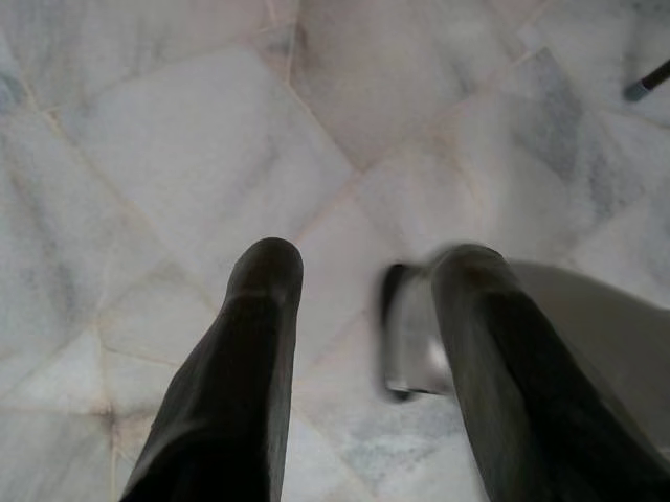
Question: How far is pixel (604, 127) from where the picture was taken? I need it in cm. A rough figure will do. Just the number.
Answer: 63

Question: Judging from the image, how far is pixel (243, 126) from pixel (604, 127)? I need it in cm. A rough figure will do. Just the number.
Answer: 54

Question: depth from camera for pixel (243, 126)
I need it in cm. A rough figure will do. Just the number.
Answer: 62

Question: Tell me how far into the scene pixel (119, 360) sits, measured from the camera. I need it in cm. A rough figure will do. Just the number.
Answer: 62

Question: Report the point-to-point distance between pixel (201, 56) and pixel (119, 360). I need it in cm. A rough figure will do. Just the number.
Answer: 46

